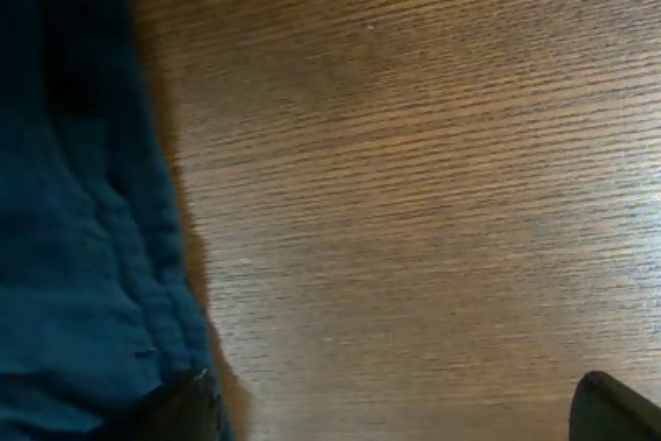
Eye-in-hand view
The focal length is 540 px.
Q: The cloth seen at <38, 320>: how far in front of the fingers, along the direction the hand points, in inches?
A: Along the tool axis, the cloth seen at <38, 320> sits beyond the tool tip by 3.7 in.
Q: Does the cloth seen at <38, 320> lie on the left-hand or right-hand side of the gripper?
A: Horizontally, the cloth seen at <38, 320> is offset from the gripper to the left.
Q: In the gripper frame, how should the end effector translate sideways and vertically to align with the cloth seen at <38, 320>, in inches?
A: To line the gripper up with the cloth seen at <38, 320> in its own frame, it should move 5.4 in to the left and 2.2 in down.
